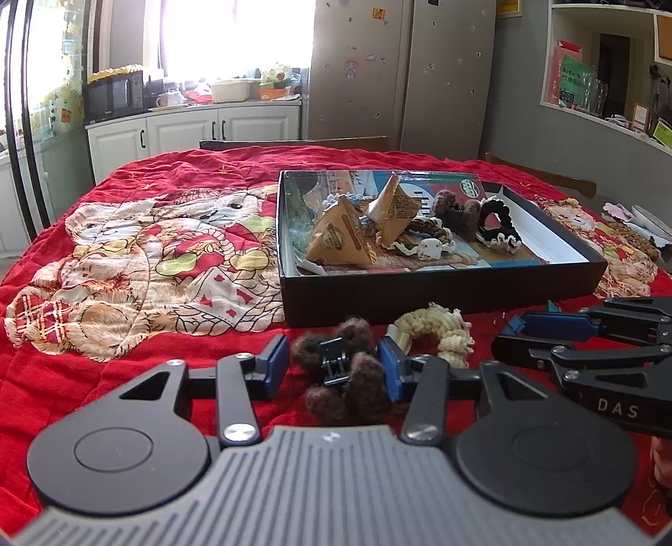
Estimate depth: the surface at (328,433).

6.0 cm

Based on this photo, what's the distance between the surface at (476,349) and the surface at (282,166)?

39.6 cm

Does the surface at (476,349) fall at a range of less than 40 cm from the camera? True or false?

true

